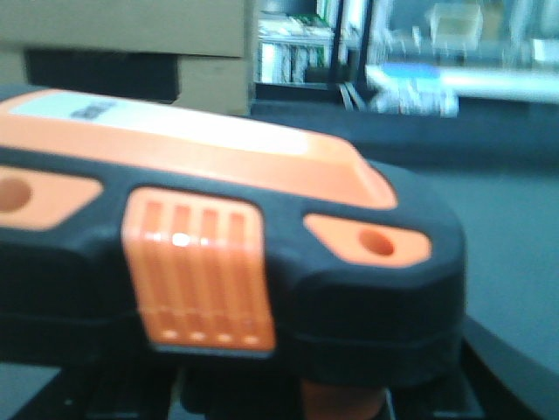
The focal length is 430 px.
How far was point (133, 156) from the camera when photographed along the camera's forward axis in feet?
0.23

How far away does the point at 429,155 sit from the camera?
27.98 inches

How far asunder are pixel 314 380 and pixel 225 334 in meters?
0.01

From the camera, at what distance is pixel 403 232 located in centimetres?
6.7

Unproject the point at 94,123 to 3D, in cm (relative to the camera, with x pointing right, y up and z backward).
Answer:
(-3.3, 1.3, -7.8)

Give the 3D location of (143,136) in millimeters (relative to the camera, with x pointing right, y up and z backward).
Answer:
(-24, 11, -76)

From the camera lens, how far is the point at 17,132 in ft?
0.23

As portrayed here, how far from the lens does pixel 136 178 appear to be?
0.212 ft

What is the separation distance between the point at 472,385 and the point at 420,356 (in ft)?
0.06

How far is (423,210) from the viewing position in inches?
2.85

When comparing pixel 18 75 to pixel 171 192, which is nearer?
pixel 171 192

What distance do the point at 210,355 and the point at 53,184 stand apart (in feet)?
0.11

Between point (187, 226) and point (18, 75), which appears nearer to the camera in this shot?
point (187, 226)

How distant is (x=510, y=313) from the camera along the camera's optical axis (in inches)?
15.25

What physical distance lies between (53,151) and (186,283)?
0.03m

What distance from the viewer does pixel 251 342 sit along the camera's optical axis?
0.213 ft

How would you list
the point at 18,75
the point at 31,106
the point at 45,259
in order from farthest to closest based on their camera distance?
the point at 18,75, the point at 31,106, the point at 45,259

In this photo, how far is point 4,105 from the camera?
0.08 metres

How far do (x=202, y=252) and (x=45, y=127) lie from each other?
0.121 feet

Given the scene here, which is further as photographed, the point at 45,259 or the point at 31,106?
the point at 31,106

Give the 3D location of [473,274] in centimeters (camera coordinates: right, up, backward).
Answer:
(19.3, -7.8, -44.3)

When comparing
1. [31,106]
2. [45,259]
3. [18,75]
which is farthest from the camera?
[18,75]

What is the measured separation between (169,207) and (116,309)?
16 millimetres
